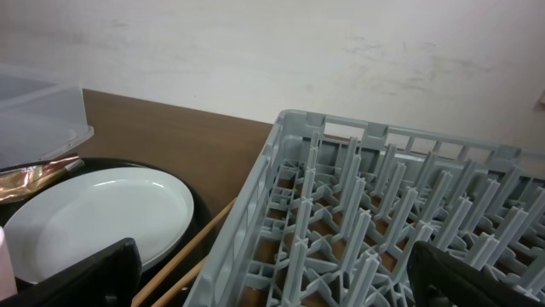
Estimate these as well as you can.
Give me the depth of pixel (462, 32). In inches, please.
The camera is 19.3 in from pixel (462, 32).
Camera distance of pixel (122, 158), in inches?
It's 18.2 in away.
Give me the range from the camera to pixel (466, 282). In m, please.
Somewhere near 0.068 m.
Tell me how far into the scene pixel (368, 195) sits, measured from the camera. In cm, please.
Roughly 41.0 cm.
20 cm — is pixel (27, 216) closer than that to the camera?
no
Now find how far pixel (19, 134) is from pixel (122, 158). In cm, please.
Approximately 13.4 cm.
